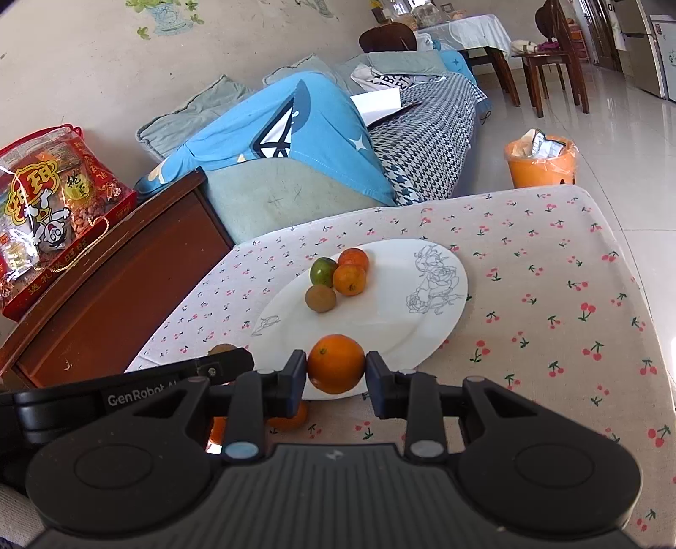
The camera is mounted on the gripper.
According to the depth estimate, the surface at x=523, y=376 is 0.169 m from the camera.
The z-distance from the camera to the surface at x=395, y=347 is 0.226 m.
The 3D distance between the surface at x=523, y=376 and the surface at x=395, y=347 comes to 0.095 m.
